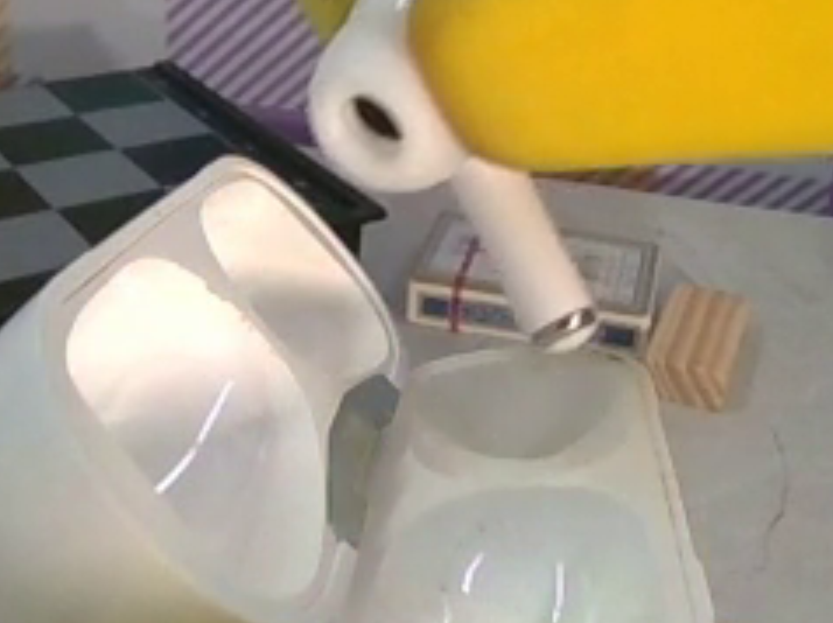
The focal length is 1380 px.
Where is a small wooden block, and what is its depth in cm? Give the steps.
Location: (694, 351)
Edges: (651, 334), (735, 356)
Apparent size = sqrt((735 - 651)**2 + (356 - 334)**2) = 87 px
True size ~ 3.0 cm
Depth = focal length * true size / apparent size = 1380 * 3.0 / 87 = 47.6 cm
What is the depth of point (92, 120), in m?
0.548
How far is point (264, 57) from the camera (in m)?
0.721
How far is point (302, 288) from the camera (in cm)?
9.8
